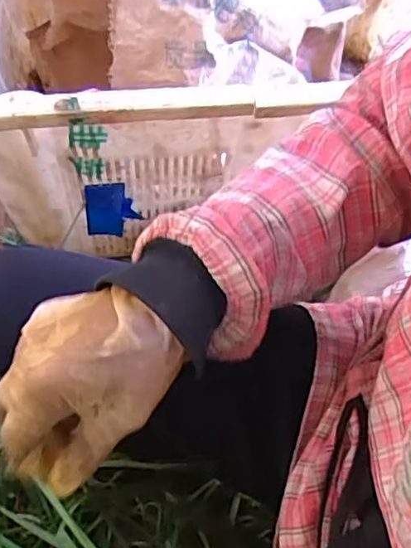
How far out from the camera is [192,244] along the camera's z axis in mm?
313

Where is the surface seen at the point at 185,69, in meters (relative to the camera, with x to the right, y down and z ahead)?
(-0.024, -0.231, 0.720)

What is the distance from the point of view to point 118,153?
67.7 centimetres

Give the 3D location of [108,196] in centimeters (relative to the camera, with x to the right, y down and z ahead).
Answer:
(-11.8, -9.0, 74.5)

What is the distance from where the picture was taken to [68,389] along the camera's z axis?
11.03 inches

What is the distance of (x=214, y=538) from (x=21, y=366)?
1.306 ft

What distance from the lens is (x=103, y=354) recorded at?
287 millimetres

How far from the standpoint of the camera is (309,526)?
393mm

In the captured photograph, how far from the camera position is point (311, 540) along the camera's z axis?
15.36 inches

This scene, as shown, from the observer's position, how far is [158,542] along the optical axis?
1.841 ft

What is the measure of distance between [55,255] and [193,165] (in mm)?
325

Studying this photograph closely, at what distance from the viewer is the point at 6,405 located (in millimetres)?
299

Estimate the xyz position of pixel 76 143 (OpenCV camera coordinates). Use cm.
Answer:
(-13.5, -13.3, 64.7)

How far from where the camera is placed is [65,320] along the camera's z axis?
1.004ft

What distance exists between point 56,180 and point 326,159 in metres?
0.43

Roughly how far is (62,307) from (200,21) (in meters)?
0.48
